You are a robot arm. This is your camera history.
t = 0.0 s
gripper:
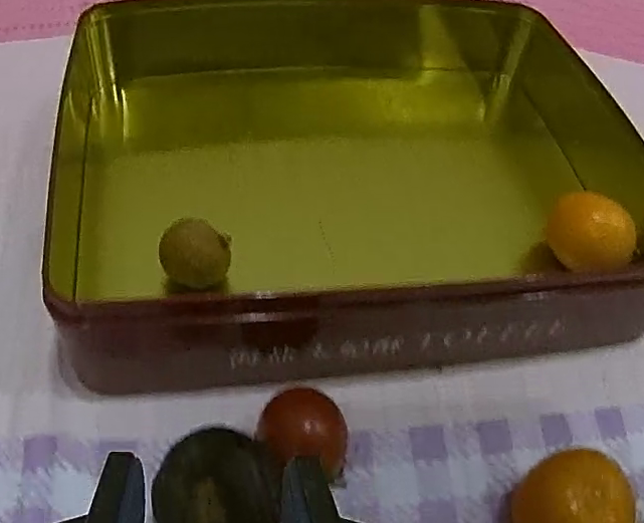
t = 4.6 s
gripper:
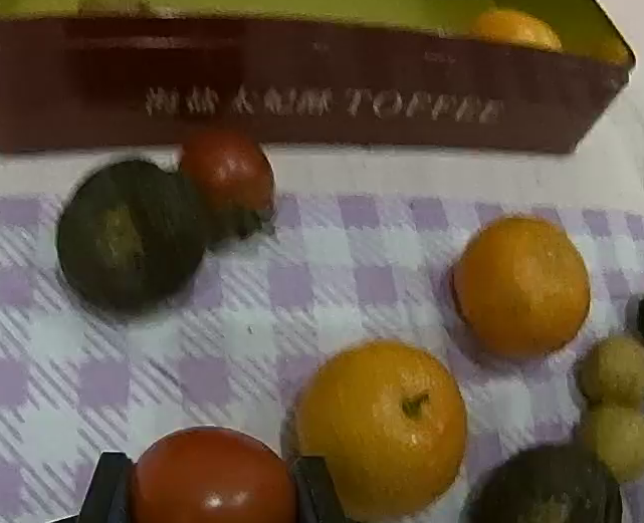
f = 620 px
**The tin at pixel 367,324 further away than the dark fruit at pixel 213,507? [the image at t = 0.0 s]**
Yes.

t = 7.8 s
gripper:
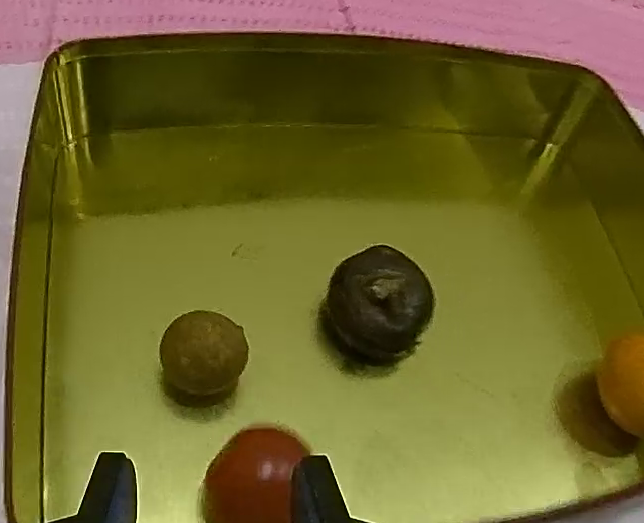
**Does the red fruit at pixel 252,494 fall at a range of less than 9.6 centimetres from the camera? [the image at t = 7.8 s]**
No.

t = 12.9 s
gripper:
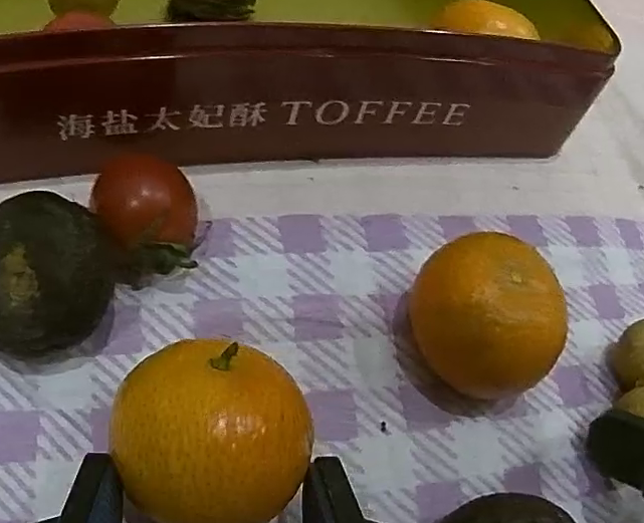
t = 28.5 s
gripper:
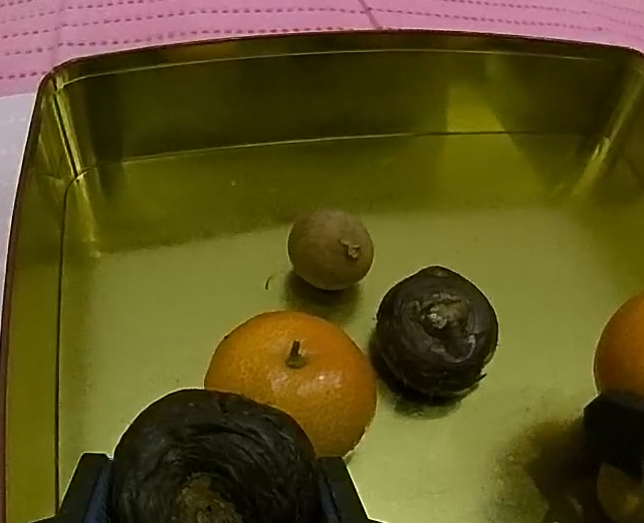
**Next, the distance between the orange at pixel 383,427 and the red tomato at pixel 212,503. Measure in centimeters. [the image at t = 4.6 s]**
4.3 centimetres.

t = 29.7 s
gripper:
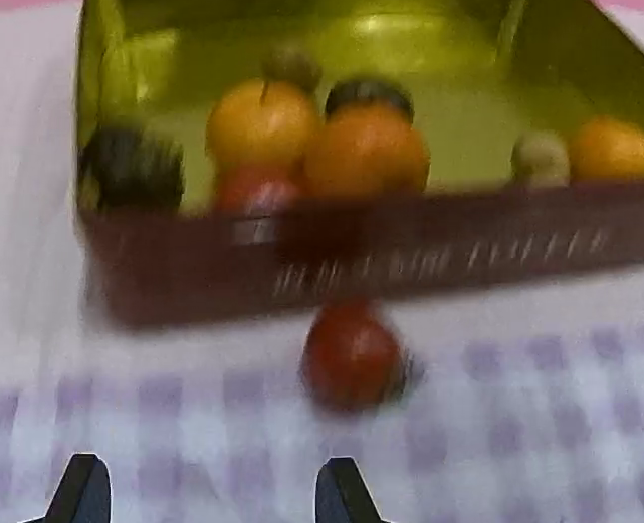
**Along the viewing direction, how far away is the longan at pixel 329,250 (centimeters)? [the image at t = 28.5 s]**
17.8 centimetres.

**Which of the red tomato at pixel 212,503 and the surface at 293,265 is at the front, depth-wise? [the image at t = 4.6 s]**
The red tomato at pixel 212,503.

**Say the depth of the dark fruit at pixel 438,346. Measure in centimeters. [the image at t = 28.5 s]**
16.4 centimetres.

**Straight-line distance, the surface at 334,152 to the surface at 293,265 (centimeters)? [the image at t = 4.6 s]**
4.9 centimetres.

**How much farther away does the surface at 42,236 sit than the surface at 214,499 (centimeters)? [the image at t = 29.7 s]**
5.0 centimetres.

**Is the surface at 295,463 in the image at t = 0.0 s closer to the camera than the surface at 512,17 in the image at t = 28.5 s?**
Yes.

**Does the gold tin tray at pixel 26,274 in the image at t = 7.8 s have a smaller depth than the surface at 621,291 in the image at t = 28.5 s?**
Yes.

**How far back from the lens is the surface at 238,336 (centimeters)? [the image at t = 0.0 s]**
17.8 centimetres.

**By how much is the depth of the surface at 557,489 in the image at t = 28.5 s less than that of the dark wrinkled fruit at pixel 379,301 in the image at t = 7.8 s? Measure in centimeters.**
3.0 centimetres.

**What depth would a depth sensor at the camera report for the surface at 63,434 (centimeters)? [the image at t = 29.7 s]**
16.2 centimetres.

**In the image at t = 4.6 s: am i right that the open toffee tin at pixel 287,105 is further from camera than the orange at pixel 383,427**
Yes.

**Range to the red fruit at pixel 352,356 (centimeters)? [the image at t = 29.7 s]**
16.7 centimetres.

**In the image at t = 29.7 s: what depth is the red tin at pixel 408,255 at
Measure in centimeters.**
18.6 centimetres.

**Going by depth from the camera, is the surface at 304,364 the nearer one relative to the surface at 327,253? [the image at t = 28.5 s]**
Yes.

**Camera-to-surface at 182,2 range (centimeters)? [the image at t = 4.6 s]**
22.8 centimetres.

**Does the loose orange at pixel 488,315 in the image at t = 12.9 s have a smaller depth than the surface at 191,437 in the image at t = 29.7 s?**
Yes.

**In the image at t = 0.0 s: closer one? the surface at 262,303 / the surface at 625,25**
The surface at 262,303.

